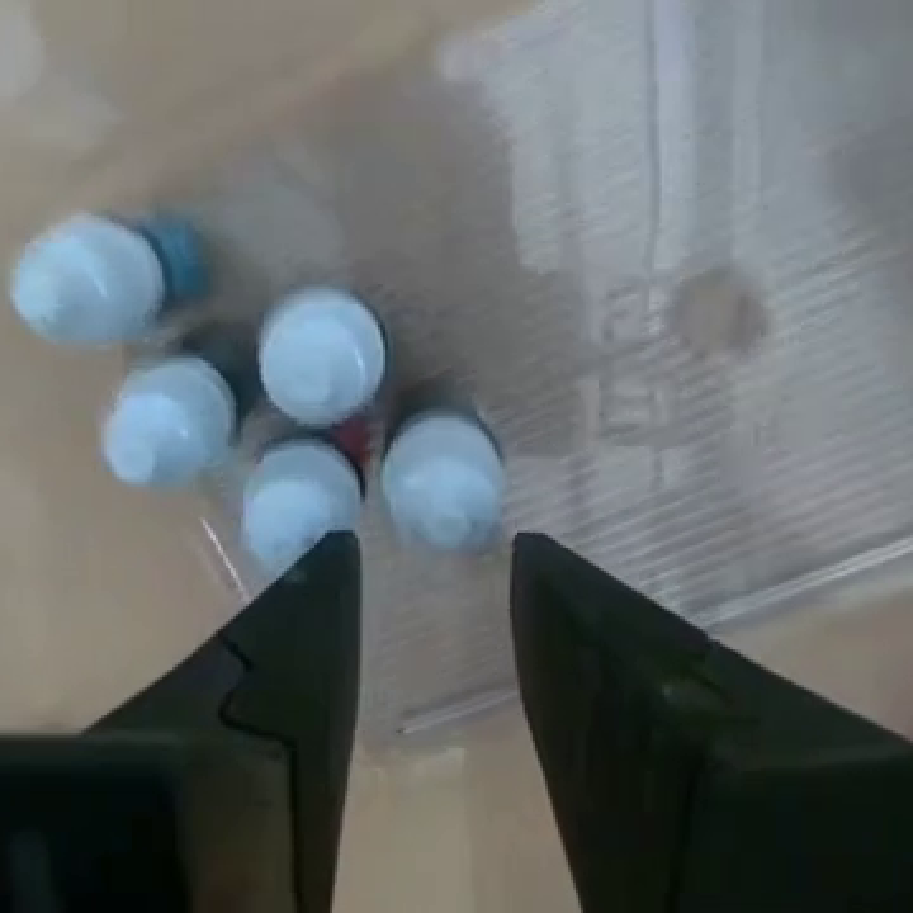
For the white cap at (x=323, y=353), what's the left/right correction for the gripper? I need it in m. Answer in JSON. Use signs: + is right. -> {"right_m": -0.014}
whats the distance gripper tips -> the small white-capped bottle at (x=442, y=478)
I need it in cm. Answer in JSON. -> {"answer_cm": 1.5}
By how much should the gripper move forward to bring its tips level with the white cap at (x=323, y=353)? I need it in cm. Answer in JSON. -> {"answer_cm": 1.2}
